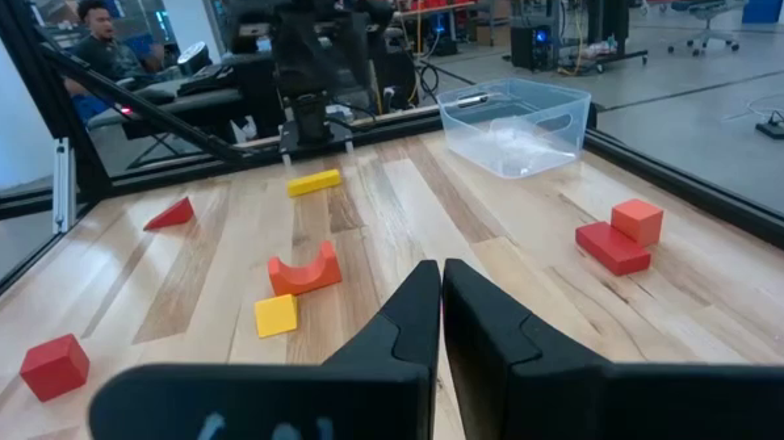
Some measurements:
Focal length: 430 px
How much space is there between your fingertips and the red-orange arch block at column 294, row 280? About 0.299 metres
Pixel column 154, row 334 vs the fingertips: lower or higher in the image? Lower
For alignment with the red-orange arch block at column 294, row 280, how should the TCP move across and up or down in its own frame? 0.108 metres left; 0.142 metres down
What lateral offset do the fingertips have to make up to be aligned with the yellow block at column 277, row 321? 0.112 metres left
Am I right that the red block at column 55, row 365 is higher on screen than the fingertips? No
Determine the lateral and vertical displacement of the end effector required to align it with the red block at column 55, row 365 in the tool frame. 0.264 metres left; 0.161 metres down
